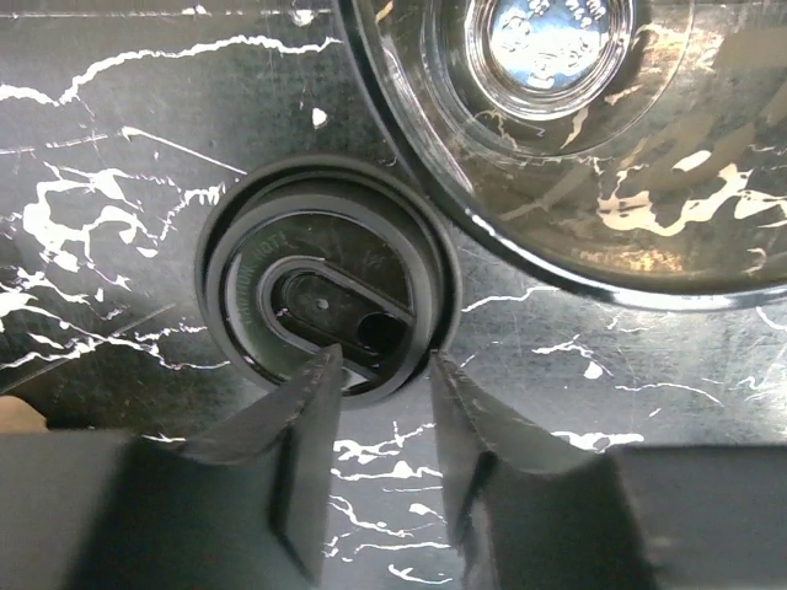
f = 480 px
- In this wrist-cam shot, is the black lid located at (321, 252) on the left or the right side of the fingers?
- left
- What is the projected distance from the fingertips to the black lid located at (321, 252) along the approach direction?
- around 0.03 meters
